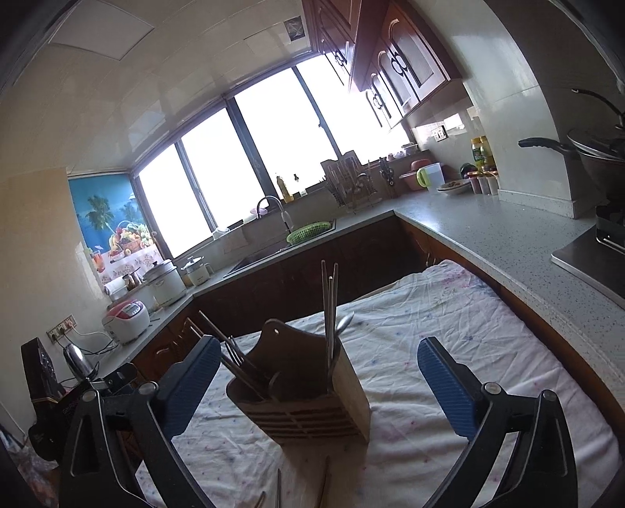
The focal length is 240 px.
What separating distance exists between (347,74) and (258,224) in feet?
4.311

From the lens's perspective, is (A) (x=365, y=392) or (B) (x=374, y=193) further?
(B) (x=374, y=193)

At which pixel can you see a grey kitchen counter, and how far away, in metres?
[488,234], 0.493 metres

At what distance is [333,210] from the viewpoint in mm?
1760

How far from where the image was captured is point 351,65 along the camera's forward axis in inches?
40.24

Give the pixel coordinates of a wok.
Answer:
(597, 160)

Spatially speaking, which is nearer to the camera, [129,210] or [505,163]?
[505,163]

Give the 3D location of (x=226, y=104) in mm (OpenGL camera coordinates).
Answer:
(-821, 1475, -1687)

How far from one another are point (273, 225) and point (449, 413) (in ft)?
6.065

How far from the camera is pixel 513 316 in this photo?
0.304 m

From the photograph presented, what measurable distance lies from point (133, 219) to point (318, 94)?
2.095m

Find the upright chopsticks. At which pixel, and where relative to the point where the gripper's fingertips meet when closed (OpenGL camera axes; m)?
(330, 301), offset (0.012, 0.002, -0.114)

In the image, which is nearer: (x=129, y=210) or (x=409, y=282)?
(x=409, y=282)

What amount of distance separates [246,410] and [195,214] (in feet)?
7.308

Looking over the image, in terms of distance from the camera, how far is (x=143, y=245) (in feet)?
6.221

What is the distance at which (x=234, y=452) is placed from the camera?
0.961 ft

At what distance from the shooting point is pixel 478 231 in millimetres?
531

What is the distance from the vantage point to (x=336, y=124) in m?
1.751

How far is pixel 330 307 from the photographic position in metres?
0.245

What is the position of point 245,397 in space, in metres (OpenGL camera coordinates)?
(-0.091, -0.166, -0.264)
